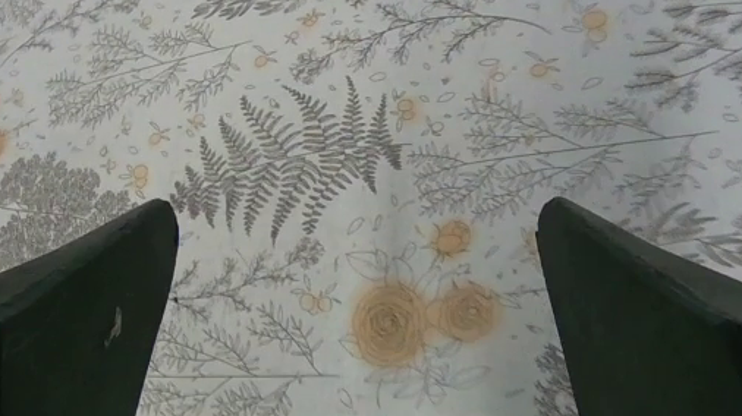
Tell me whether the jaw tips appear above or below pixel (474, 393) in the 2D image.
The jaw tips appear above pixel (474, 393) in the 2D image.
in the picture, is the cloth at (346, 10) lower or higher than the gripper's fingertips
The cloth at (346, 10) is higher in the picture.
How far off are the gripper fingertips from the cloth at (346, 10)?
About 28.1 centimetres from the cloth at (346, 10).
